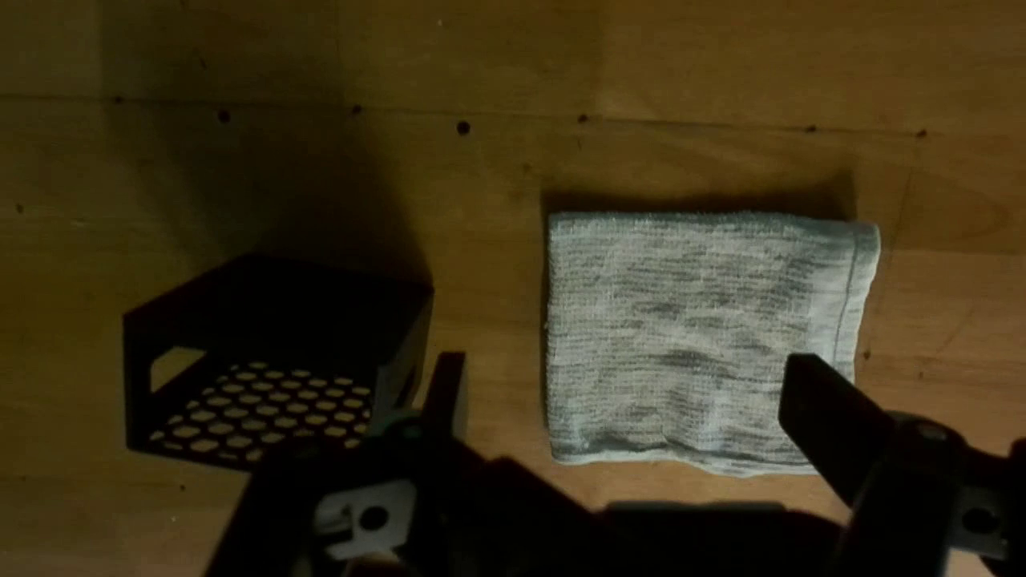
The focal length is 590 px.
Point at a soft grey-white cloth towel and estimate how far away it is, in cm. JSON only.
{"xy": [692, 295], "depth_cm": 40.2}
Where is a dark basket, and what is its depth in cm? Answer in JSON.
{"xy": [304, 333], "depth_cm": 31.0}
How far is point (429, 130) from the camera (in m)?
0.385
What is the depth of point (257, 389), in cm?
36.7
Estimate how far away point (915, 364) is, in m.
0.422
